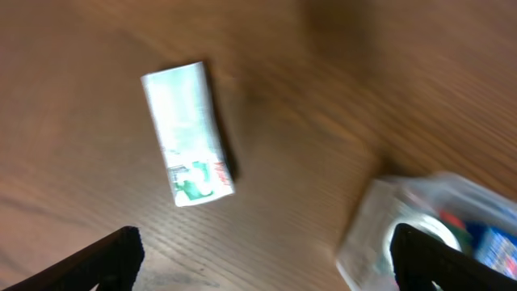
Relative to the end effector, the green-and-white packet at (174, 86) falls on the left.
For the fingertips to be even with the green-and-white packet, the arm must advance 0.15 metres.
The TCP, moving up or down in the tool frame to center on the green-and-white packet, needs to go 0.02 metres up.
